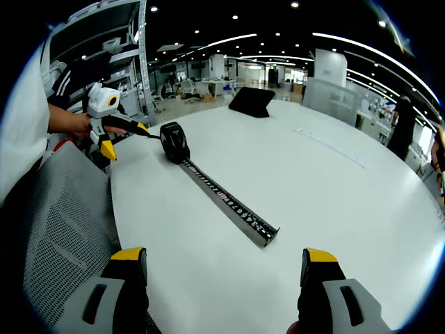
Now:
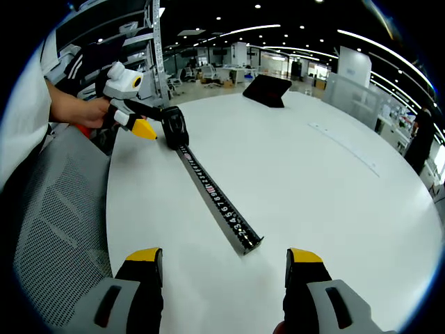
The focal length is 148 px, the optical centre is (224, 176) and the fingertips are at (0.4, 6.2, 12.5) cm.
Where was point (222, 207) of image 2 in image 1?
[237, 210]
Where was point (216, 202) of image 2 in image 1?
[231, 206]
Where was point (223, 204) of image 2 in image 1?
[237, 207]
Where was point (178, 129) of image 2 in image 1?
[180, 143]
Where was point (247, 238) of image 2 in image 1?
[265, 232]
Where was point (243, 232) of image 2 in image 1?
[260, 227]
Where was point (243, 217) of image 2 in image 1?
[257, 215]
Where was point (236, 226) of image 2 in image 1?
[253, 223]
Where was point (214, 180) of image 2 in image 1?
[223, 187]
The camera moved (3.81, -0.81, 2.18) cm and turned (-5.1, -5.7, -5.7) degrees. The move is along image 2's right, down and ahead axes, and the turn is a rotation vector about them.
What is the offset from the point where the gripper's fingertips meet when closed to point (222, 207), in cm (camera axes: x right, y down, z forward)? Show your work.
Match in image 1: (237, 210)
Lens distortion: small
Corrected for the turn = (237, 210) rotated by (5.1, 5.7, 5.7) degrees = (249, 199)
Disparity in x = 249 - 222 = 27 px
Pixels from centre = 249 - 224 = 25 px
Depth = (focal length * move right - pixels from centre * move ahead) / disparity = (148 * 3.81 - 25 * 2.18) / 27 = (563.88 - 54.5) / 27 = 509.38 / 27 = 18.9 cm
Right of the camera = (x - centre x) * depth / focal length = (222 - 224) * 18.9 / 148 = -0.3 cm
Down from the camera = (y - centre y) * depth / focal length = (207 - 176) * 18.9 / 148 = 4.0 cm
From the fingertips = (right, down, depth) - fingertips = (-0.3, 4.0, 18.9) - (0.4, 6.2, 12.5) = (-0.7, -2.2, 6.4) cm
Would the fingertips close on that exact spot? no
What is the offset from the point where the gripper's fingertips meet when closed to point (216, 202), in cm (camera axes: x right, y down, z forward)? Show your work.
Match in image 1: (231, 206)
Lens distortion: small
Corrected for the turn = (231, 206) rotated by (5.1, 5.7, 5.7) degrees = (243, 194)
Disparity in x = 243 - 216 = 27 px
Pixels from centre = 243 - 224 = 19 px
Depth = (focal length * move right - pixels from centre * move ahead) / disparity = (148 * 3.81 - 19 * 2.18) / 27 = (563.88 - 41.42) / 27 = 522.46 / 27 = 19.4 cm
Right of the camera = (x - centre x) * depth / focal length = (216 - 224) * 19.4 / 148 = -1.0 cm
Down from the camera = (y - centre y) * depth / focal length = (202 - 176) * 19.4 / 148 = 3.4 cm
From the fingertips = (right, down, depth) - fingertips = (-1.0, 3.4, 19.4) - (0.4, 6.2, 12.5) = (-1.4, -2.8, 6.9) cm
Would the fingertips close on that exact spot? no
